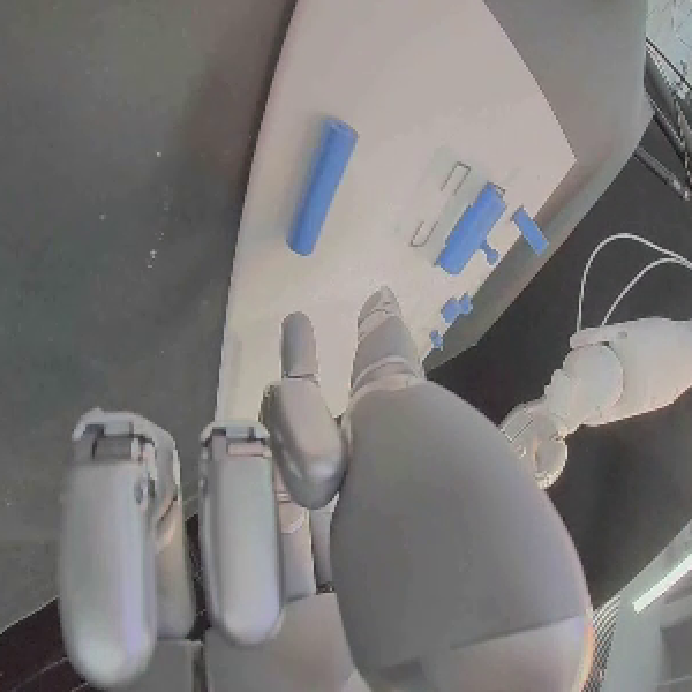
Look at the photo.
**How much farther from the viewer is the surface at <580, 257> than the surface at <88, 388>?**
Roughly 0.528 metres

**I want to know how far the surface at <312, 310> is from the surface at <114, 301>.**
Roughly 0.125 metres

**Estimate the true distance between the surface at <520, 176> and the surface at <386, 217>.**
Roughly 0.167 metres

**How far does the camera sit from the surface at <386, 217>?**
Roughly 0.189 metres

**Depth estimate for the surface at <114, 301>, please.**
Roughly 0.109 metres

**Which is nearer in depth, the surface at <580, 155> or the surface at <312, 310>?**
The surface at <312, 310>

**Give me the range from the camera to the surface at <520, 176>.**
Roughly 0.254 metres

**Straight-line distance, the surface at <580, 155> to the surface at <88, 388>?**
Roughly 0.510 metres

